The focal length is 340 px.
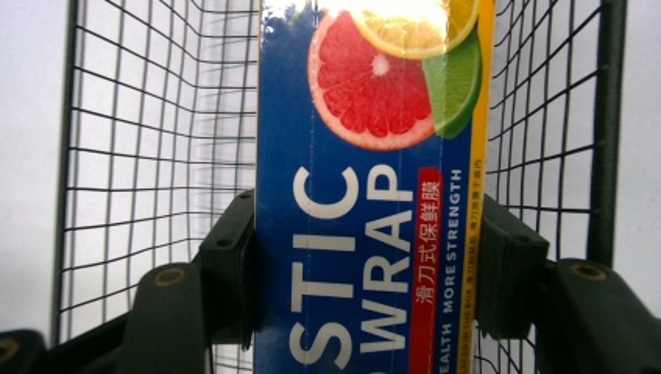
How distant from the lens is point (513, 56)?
0.143 metres

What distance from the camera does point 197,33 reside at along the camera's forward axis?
18.2 cm

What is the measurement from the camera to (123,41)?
194 millimetres

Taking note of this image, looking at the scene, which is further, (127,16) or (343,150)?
(127,16)

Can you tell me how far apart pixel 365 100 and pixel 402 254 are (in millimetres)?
30

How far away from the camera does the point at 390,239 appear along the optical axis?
65 mm

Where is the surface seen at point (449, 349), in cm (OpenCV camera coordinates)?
(2.4, 3.2, 6.7)

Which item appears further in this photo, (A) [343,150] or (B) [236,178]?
(B) [236,178]

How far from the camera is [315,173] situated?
0.215ft

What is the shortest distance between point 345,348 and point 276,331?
0.046 ft

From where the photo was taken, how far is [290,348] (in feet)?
0.221

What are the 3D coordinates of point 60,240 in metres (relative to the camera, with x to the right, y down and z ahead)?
(-0.086, 0.017, 0.107)

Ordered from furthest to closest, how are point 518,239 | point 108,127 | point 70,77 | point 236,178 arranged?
point 108,127 > point 236,178 > point 70,77 > point 518,239

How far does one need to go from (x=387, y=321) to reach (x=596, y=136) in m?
0.051

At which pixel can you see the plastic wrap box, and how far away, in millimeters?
(367,194), 65 millimeters

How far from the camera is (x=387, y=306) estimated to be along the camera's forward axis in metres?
0.066

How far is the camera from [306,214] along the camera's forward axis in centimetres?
6.6

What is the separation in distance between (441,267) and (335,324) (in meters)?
0.024
